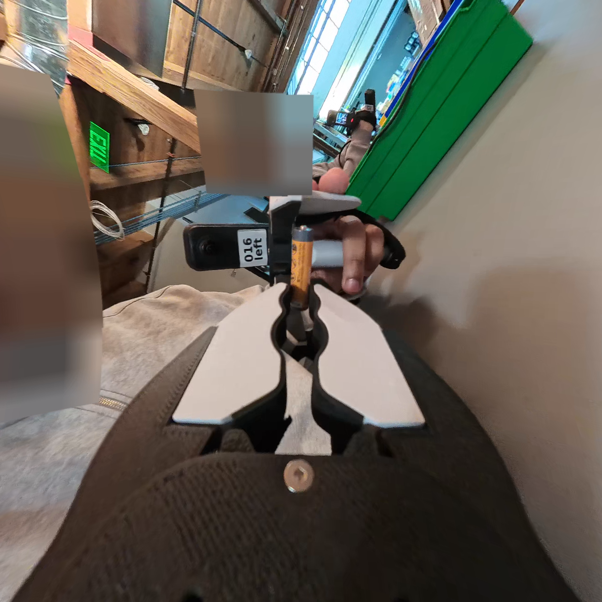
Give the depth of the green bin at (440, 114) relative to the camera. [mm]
The green bin at (440, 114) sits about 366mm away.

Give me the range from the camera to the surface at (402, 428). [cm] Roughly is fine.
Roughly 6cm.

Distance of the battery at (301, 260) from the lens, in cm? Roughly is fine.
Estimated at 12cm.

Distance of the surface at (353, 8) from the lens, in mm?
4694mm.

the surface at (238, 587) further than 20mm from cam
Yep

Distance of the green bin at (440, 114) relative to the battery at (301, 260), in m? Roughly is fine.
Straight line: 0.40m.

